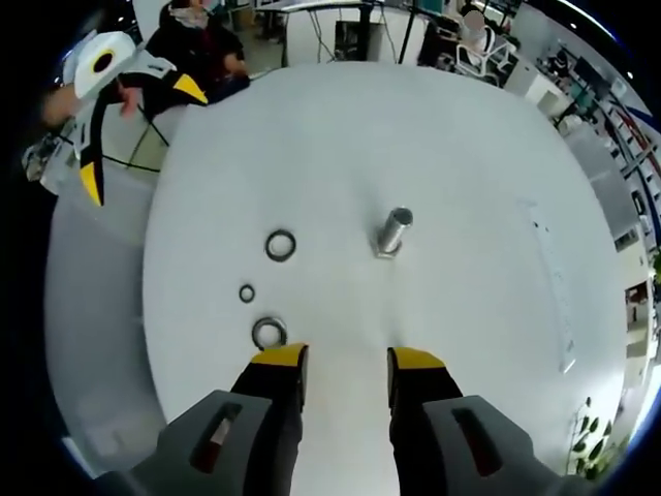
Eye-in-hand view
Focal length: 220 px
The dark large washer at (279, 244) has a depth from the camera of 21.9 cm.
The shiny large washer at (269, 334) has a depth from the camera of 19.0 cm.
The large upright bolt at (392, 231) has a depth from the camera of 17.2 cm.
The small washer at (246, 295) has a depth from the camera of 20.1 cm.
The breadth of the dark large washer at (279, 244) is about 3.4 cm.
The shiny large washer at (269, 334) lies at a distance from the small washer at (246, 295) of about 4.5 cm.
